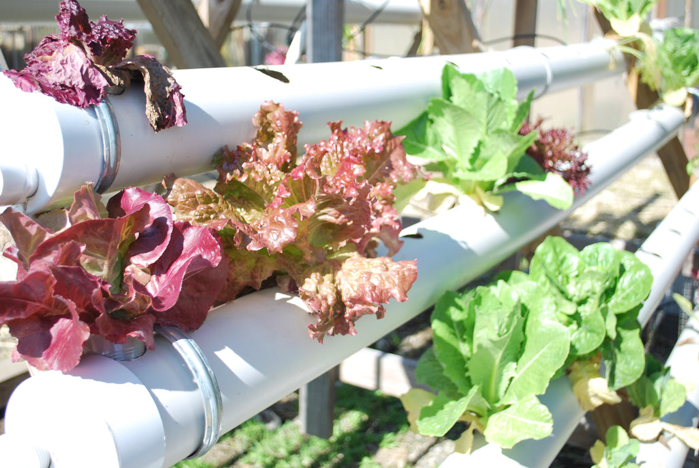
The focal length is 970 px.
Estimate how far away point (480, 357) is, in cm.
115.2
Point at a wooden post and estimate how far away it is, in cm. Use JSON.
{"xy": [646, 101], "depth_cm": 232.3}
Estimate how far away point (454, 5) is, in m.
1.85
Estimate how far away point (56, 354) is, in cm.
81.9
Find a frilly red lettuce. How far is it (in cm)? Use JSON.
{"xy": [308, 216], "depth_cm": 94.7}
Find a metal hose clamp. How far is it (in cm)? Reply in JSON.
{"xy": [202, 382], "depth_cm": 87.3}
